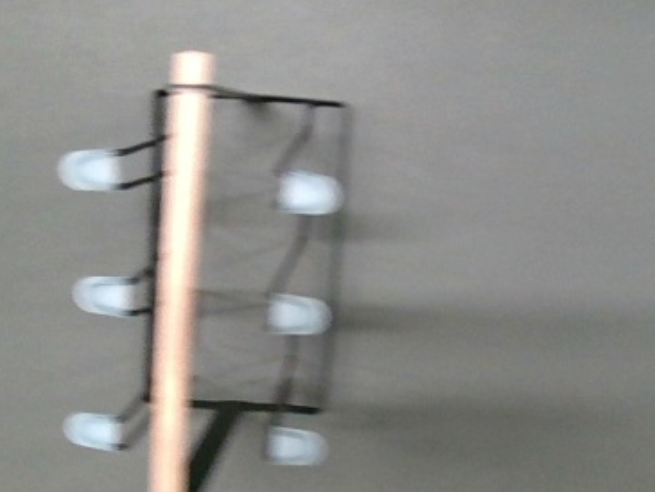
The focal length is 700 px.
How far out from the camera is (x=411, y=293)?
49.7 cm

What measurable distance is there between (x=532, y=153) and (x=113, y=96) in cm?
28.9

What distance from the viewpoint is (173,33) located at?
48.3 cm

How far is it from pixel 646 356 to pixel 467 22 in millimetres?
271

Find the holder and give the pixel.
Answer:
(318, 295)

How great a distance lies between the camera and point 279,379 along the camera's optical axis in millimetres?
511

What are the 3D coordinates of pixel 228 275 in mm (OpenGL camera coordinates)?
(-70, -22, -503)

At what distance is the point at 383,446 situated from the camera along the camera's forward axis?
514 millimetres

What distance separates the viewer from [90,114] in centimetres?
49.3

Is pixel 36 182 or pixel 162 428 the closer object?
pixel 162 428

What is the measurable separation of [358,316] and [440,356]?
6.7 centimetres

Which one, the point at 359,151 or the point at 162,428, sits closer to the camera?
the point at 162,428

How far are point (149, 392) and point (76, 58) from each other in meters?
0.24

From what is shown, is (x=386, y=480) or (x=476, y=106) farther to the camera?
(x=386, y=480)

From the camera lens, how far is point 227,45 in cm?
48.2

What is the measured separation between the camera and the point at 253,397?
1.686ft

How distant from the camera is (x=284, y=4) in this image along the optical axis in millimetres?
477

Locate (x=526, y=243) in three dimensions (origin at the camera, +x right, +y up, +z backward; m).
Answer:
(0.142, 0.002, -0.488)
